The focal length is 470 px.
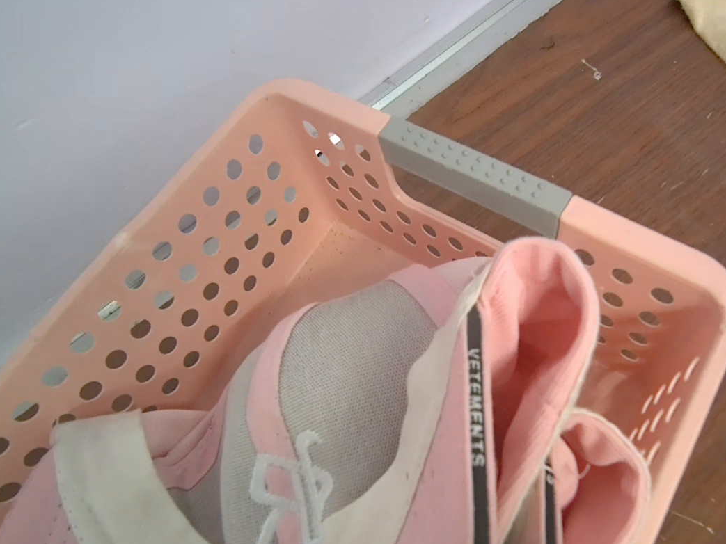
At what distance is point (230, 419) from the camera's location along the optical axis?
0.179m

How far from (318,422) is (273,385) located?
0.069 feet

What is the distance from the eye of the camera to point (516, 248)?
9.6cm

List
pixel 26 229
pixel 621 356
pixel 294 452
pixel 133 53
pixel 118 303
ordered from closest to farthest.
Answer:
pixel 294 452 → pixel 621 356 → pixel 118 303 → pixel 133 53 → pixel 26 229

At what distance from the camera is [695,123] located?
0.836 feet

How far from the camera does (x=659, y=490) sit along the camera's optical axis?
111mm

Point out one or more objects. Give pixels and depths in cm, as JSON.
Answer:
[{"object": "basket", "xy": [651, 251], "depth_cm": 14.2}]

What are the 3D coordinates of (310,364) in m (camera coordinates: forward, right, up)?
(0.172, -0.017, -0.032)

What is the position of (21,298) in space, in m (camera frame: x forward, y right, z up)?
(0.290, -0.177, -0.016)

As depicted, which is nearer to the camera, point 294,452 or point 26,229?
point 294,452

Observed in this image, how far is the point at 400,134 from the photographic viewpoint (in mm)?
196

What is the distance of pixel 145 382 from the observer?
0.760 ft

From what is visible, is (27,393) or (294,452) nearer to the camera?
(294,452)

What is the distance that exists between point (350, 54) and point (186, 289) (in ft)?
0.543

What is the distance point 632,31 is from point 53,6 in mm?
311

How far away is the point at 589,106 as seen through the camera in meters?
0.281

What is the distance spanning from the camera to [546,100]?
0.959ft

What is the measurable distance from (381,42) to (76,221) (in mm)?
194
